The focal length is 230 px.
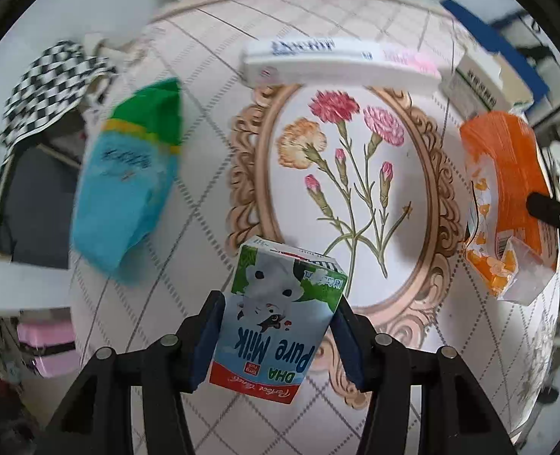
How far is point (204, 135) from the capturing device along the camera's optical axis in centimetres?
19.5

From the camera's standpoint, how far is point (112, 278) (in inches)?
7.07

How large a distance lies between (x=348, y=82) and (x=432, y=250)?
177 mm

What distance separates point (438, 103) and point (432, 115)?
2.7cm

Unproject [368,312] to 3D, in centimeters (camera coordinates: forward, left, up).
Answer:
(16.0, -6.9, -6.5)

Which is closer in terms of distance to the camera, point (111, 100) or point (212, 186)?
point (212, 186)

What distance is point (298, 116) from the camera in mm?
190

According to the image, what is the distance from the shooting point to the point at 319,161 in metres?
0.182

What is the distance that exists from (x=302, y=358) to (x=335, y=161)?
0.148 meters

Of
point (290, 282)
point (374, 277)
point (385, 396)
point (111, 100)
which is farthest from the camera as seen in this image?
point (111, 100)

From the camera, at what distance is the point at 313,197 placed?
0.582ft

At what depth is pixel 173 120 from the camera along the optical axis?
0.582ft

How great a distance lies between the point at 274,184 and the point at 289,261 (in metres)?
0.099

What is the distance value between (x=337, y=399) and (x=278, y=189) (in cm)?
18.3

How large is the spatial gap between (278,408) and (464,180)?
0.888 feet

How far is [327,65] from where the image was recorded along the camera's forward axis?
0.178 meters

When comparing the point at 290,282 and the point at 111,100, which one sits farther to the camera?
the point at 111,100

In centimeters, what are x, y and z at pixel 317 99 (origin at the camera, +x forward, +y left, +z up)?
(19.3, -3.6, 12.1)

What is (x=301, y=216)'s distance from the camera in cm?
17.6

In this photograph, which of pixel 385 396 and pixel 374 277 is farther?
pixel 374 277

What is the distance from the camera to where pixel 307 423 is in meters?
0.146

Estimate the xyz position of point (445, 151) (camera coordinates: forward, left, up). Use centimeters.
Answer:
(17.6, -16.4, 7.6)

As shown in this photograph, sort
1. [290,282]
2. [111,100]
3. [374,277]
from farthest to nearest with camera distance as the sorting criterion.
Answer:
[111,100]
[374,277]
[290,282]
